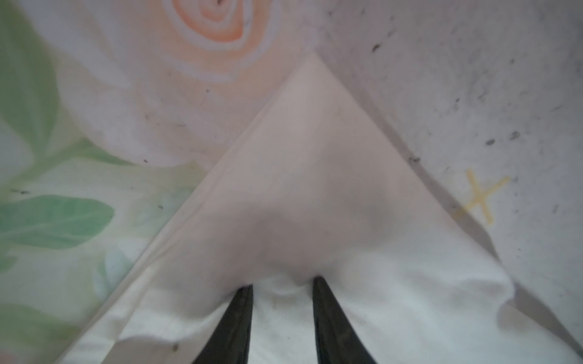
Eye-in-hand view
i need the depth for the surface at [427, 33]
about 7.7 centimeters
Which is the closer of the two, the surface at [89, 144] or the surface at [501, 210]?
the surface at [89, 144]
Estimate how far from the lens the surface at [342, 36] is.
about 7.4 centimeters
